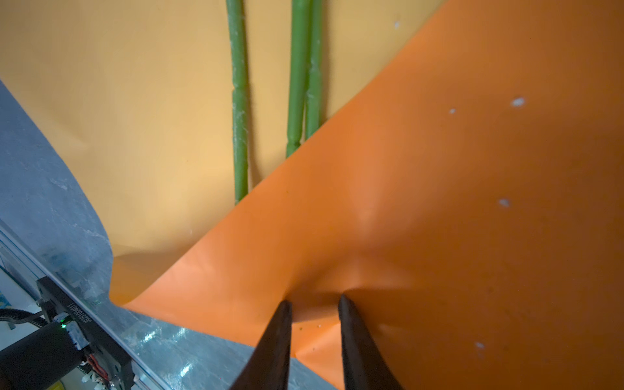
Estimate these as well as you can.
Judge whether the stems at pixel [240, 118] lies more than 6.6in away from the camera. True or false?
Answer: false
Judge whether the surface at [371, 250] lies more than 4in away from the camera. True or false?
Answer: false
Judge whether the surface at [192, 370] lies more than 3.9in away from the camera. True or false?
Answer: true
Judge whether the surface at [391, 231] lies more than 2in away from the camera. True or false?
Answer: true
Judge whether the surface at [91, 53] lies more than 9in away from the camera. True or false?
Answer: false
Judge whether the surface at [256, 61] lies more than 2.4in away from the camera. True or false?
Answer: true
